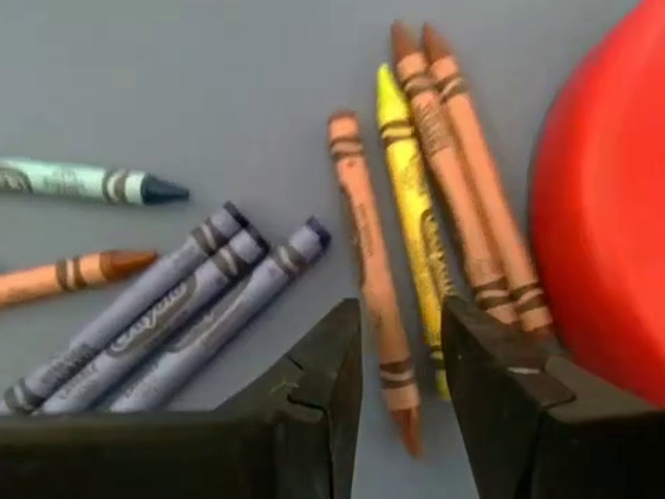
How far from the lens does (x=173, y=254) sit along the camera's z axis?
0.393 feet

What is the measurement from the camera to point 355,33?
5.30 inches

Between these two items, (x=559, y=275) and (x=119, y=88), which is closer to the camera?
(x=559, y=275)

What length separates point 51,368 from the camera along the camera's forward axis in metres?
0.12

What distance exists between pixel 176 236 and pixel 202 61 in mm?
53

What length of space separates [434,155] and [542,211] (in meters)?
0.03

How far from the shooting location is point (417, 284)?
0.386 feet

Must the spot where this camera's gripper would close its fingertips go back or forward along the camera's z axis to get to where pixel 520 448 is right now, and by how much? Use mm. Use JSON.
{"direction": "back", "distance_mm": 43}

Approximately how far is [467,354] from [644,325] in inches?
1.67

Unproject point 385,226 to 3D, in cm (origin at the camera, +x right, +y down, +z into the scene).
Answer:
(1.5, -0.6, 12.4)

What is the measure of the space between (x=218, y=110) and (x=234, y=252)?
0.145 feet

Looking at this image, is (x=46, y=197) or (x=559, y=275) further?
(x=46, y=197)

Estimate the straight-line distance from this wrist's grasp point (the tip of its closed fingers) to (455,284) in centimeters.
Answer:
2.2

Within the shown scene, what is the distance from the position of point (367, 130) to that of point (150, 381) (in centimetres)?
8.8

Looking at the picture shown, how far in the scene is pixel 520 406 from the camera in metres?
0.07

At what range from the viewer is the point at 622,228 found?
0.10 meters

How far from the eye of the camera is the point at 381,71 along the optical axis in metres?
0.13

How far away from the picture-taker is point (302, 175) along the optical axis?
0.13m

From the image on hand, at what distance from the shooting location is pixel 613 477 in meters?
0.04

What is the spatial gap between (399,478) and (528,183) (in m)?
0.09

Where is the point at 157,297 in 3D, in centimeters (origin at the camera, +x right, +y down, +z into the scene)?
(-4.5, 1.2, 11.9)

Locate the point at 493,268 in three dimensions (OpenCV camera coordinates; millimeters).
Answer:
(42, 5, 114)

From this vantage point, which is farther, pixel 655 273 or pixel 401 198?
pixel 401 198

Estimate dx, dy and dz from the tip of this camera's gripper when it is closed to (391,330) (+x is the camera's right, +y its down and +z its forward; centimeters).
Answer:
(-0.1, 0.1, 0.5)

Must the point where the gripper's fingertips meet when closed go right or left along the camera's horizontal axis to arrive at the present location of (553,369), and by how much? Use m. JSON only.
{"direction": "right", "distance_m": 0.018}
